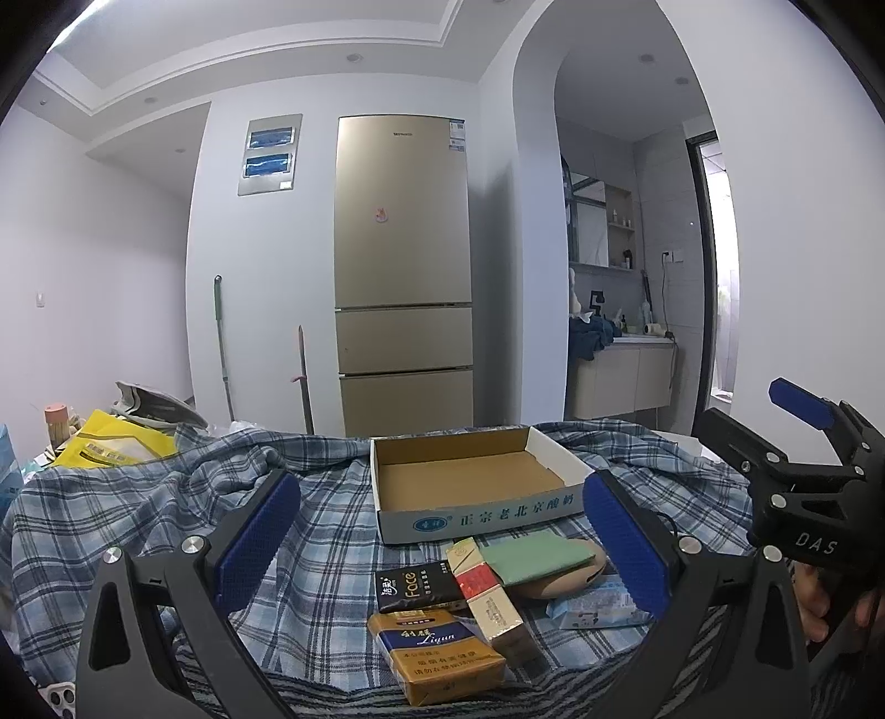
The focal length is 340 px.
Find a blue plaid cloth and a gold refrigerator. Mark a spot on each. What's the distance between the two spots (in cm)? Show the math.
Blue plaid cloth: at (302, 628), depth ≈ 18.0 cm
Gold refrigerator: at (404, 326), depth ≈ 126.4 cm
Difference in the image plane ≈ 36.5 cm
Depth difference = 126.4 − 18.0 = 108.4 cm
Straight-line distance = √(difference in the image plane² + depth difference²) = √(36.5² + 108.4²) = 114.4 cm
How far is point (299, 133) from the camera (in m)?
1.426
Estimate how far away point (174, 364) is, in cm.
242.6
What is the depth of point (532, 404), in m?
1.525
